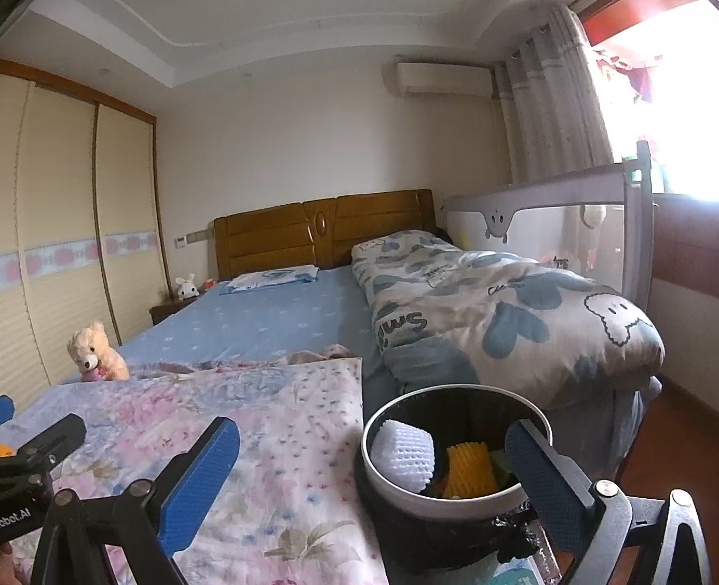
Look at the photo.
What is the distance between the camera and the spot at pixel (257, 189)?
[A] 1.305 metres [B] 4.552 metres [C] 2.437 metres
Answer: [C] 2.437 metres
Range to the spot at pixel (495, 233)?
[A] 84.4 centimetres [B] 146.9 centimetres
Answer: [B] 146.9 centimetres
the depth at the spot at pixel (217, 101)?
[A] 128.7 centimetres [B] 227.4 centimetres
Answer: [B] 227.4 centimetres
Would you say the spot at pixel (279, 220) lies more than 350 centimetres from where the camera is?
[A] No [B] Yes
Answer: [A] No
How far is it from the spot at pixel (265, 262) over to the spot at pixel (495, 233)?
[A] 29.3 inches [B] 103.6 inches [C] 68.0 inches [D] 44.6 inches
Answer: [C] 68.0 inches
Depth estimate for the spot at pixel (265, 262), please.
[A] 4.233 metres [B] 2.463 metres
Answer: [B] 2.463 metres
